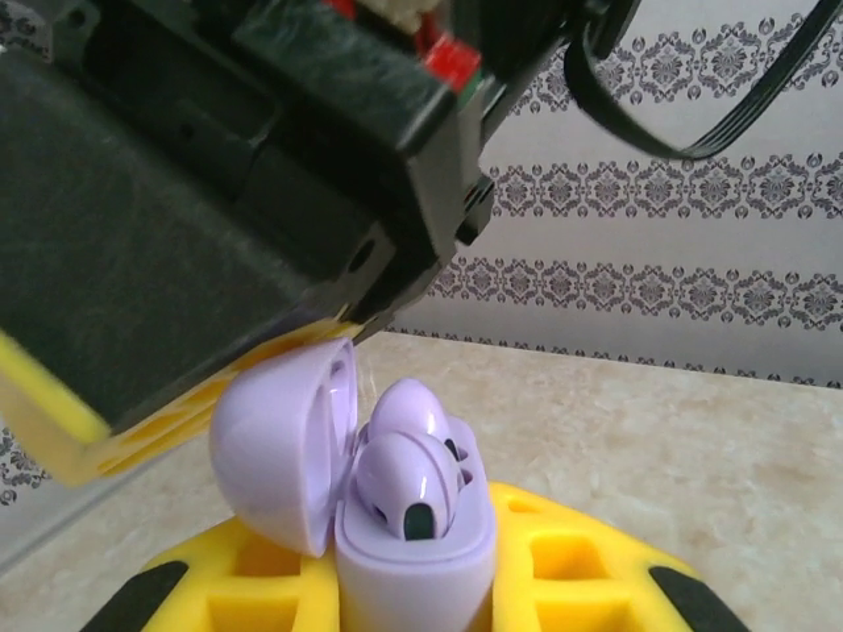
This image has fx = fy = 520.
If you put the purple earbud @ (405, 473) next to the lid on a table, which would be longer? the lid
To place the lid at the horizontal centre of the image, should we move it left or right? right
